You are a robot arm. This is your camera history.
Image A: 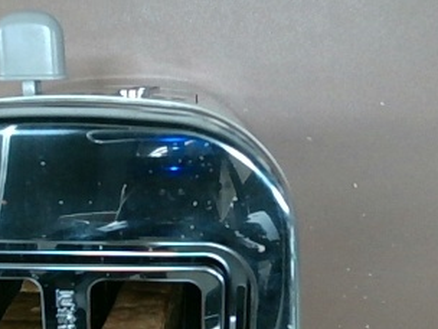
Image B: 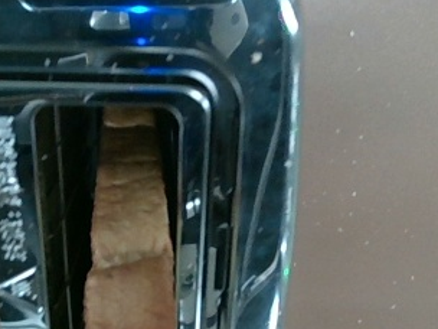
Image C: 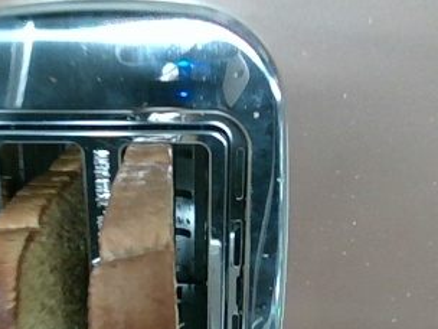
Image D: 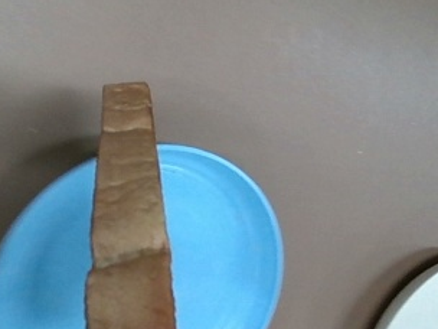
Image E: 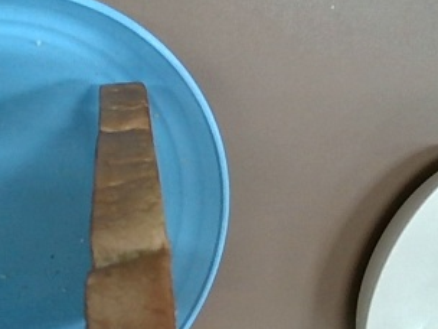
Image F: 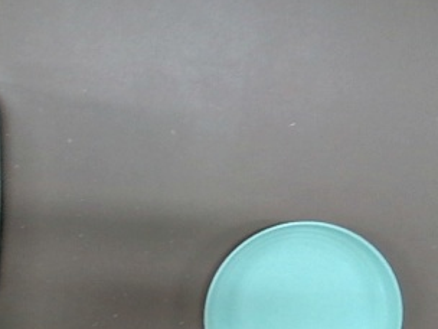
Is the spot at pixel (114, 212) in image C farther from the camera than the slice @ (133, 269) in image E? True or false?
true

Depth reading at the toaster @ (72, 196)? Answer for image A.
about 7 in

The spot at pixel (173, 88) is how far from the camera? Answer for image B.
about 5 in

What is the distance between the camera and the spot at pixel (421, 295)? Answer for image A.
about 15 in

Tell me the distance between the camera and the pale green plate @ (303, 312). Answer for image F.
about 23 in

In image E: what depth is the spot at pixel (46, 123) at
about 9 in

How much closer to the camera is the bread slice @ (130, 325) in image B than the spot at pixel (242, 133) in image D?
11 in

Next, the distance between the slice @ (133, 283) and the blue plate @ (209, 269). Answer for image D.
about 11 in

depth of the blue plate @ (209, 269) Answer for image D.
about 15 in

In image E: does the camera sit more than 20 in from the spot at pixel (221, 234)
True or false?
false

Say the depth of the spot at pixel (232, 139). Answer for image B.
about 6 in

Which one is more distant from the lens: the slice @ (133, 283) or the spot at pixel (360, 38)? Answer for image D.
the spot at pixel (360, 38)

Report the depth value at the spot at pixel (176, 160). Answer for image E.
about 10 in

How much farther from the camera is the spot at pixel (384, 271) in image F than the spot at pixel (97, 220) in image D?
18 in

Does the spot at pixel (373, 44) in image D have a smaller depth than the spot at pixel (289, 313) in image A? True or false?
false

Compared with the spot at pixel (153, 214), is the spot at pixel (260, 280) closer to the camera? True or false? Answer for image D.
false

